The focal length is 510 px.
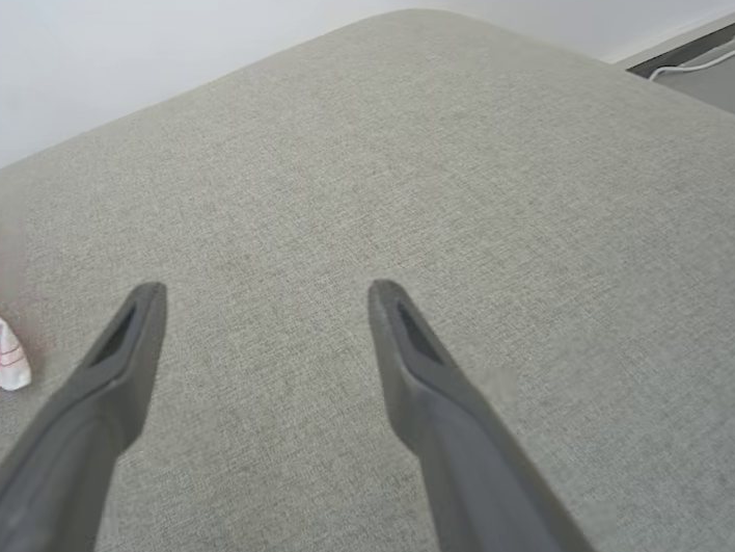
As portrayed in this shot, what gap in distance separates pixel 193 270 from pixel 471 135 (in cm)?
17.3

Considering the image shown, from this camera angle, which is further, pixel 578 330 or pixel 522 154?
pixel 522 154

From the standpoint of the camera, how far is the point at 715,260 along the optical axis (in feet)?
0.761

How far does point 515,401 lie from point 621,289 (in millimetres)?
69

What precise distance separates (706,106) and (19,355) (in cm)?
39.2

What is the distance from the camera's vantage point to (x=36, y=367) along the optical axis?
208mm

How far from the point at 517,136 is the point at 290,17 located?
38.6cm

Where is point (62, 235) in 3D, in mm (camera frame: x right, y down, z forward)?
(-177, -23, 270)

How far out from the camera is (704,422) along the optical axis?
18.9 centimetres

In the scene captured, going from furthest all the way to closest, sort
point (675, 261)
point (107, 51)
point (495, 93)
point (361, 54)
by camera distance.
point (107, 51) → point (361, 54) → point (495, 93) → point (675, 261)

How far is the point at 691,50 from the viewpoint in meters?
0.936

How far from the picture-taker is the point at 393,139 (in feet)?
0.985

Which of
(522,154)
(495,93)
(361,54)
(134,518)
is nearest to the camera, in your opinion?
(134,518)

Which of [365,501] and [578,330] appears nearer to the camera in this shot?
[365,501]

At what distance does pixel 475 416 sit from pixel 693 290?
18.3 centimetres

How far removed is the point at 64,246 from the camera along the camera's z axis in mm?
261

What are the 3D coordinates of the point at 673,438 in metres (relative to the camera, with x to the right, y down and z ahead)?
(0.099, 0.053, 0.185)

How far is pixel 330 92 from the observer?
353mm

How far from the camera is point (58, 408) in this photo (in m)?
0.068

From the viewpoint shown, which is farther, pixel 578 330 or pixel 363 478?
pixel 578 330

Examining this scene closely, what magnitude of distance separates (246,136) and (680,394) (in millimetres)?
261

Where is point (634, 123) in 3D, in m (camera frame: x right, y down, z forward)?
(0.146, -0.085, 0.299)

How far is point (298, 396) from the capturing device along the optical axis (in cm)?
19.7
